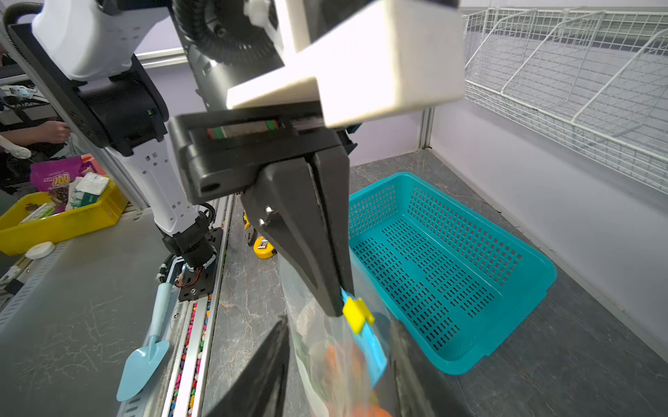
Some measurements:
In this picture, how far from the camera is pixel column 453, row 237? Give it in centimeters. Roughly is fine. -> 52 cm
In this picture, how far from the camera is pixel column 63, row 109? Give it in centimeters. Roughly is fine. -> 28 cm
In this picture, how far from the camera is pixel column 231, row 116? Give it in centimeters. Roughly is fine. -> 10 cm
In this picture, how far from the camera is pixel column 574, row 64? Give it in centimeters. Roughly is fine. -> 41 cm
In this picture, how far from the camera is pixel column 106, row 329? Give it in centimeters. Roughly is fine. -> 48 cm
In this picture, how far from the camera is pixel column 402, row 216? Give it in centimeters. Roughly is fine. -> 62 cm
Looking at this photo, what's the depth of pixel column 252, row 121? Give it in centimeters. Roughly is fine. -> 11 cm
